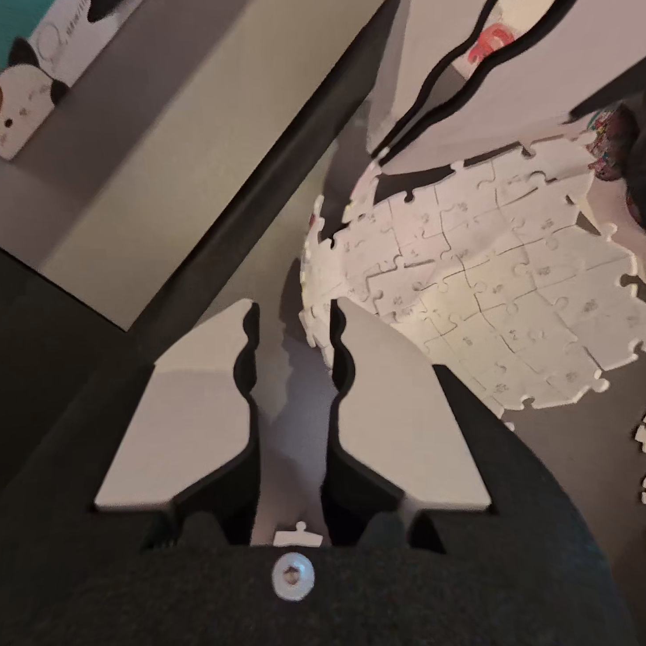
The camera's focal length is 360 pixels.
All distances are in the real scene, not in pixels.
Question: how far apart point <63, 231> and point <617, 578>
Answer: Approximately 424mm.

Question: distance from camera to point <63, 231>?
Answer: About 164mm from the camera.

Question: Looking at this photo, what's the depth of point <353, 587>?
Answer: It's 48mm away.

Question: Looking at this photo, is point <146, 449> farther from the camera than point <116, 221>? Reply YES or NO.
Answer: NO

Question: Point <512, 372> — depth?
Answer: Roughly 176mm from the viewpoint.

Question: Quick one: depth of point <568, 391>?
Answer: Approximately 156mm.

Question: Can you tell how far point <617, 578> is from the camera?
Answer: Estimated at 273mm.

